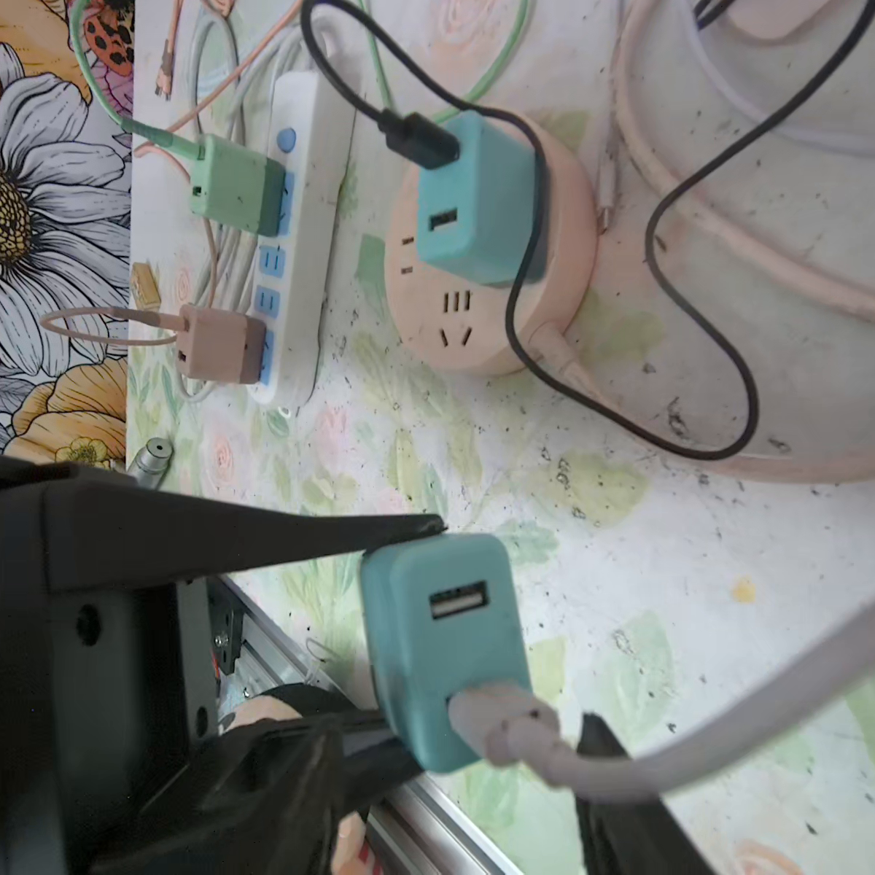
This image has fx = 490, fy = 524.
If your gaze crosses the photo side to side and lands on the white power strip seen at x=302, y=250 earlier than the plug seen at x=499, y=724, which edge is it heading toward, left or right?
Right.
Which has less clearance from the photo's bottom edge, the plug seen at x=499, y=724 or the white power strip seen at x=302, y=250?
The plug.
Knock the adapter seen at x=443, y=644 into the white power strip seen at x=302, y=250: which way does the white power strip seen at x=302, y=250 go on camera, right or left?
Left.
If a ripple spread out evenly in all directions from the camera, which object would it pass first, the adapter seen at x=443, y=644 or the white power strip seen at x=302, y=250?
The adapter.
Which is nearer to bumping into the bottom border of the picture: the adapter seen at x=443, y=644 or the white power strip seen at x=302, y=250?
The adapter.
